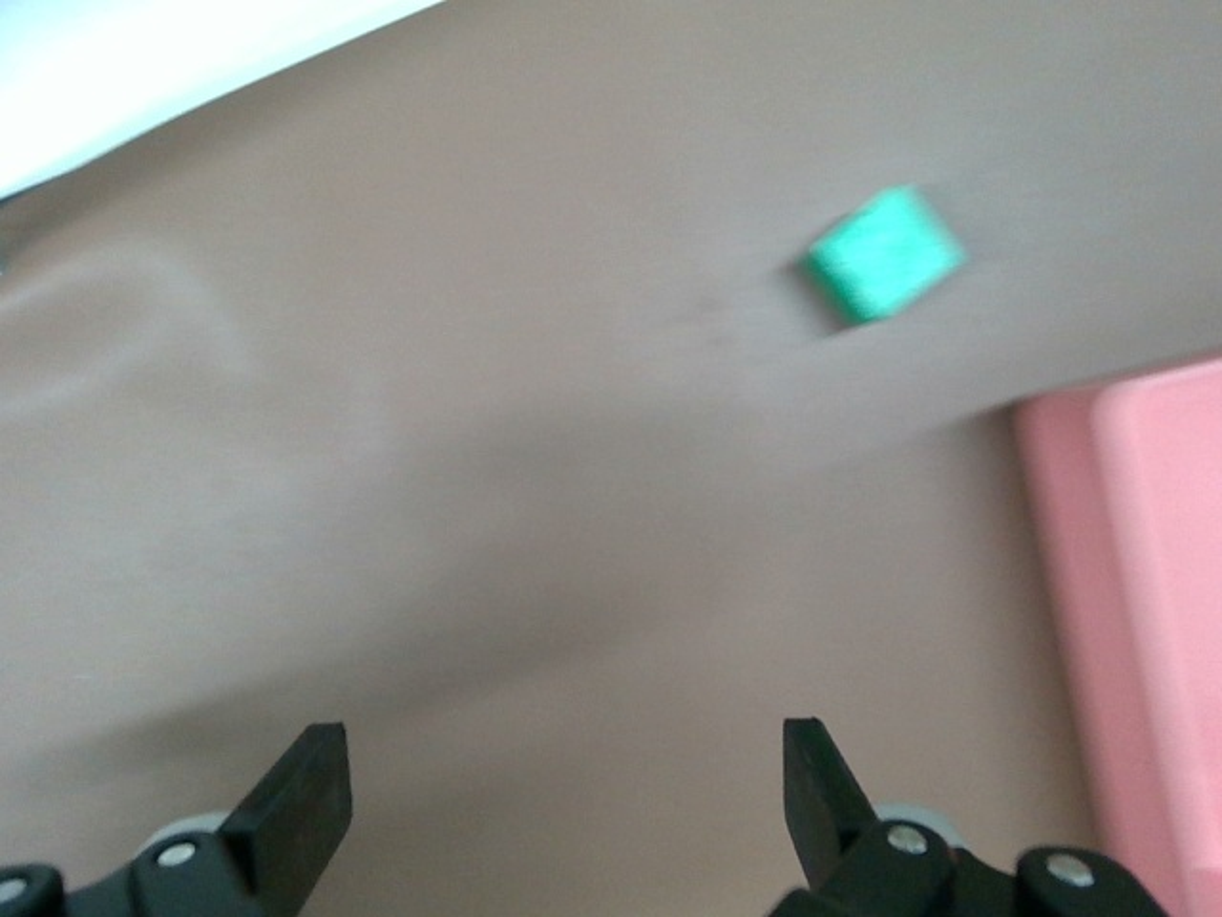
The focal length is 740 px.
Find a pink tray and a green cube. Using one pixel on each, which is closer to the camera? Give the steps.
Pink tray: pixel (1121, 453), depth ≈ 32.2 cm
Green cube: pixel (881, 258), depth ≈ 36.6 cm
Compare the depths: 32.2 < 36.6
Closer: pink tray
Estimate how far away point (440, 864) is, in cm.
48.0
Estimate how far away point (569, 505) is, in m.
0.445
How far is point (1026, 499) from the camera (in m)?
0.422
